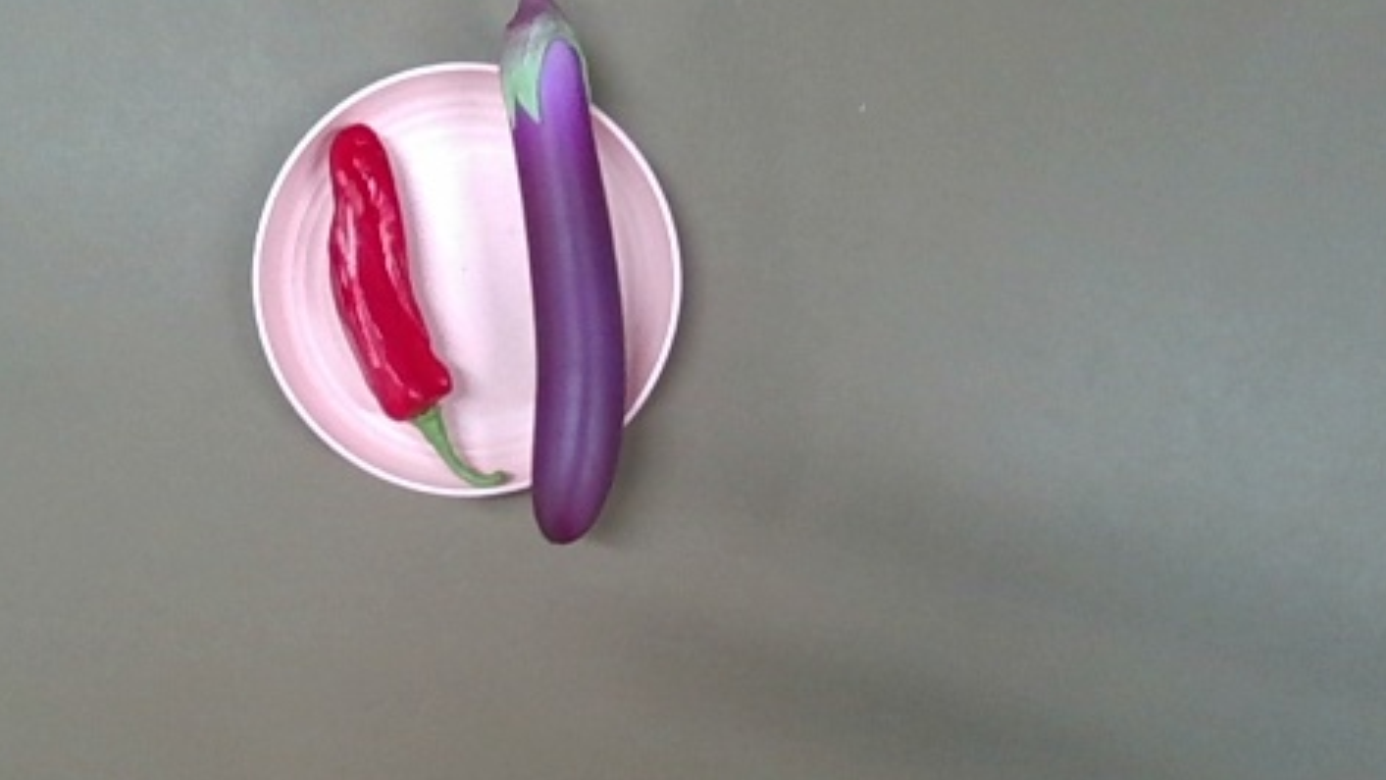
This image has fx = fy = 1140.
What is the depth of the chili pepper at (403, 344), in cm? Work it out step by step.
Real size ≈ 15.6 cm
Edges: (330, 145), (448, 465)
Apparent size = √((448 - 330)² + (465 - 145)²) = 341 px
Depth = focal length · real size / apparent size = 1140 · 15.6 / 341 = 52.2 cm
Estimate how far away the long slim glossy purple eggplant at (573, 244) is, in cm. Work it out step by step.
Real size ≈ 3.6 cm
Edges: (529, 248), (614, 242)
Apparent size = √((614 - 529)² + (248 - 242)²) = 85 px
Depth = focal length · real size / apparent size = 1140 · 3.6 / 85 = 48.3 cm
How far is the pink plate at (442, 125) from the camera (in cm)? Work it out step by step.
Real size ≈ 18.7 cm
Edges: (370, 86), (412, 488)
Apparent size = √((412 - 370)² + (488 - 86)²) = 404 px
Depth = focal length · real size / apparent size = 1140 · 18.7 / 404 = 52.8 cm
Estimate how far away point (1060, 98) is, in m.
0.530
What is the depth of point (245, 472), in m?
0.567
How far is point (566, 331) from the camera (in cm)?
48.3
